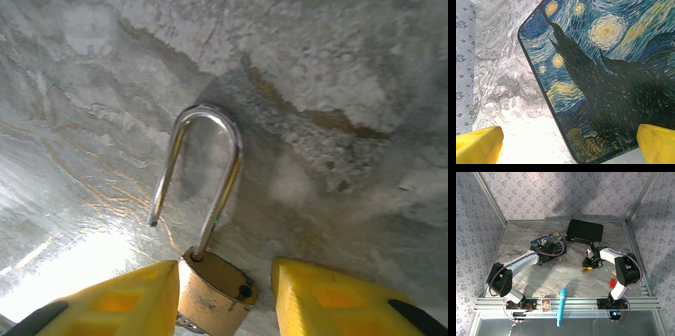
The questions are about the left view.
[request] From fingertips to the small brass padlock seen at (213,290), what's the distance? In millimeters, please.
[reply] 8 mm
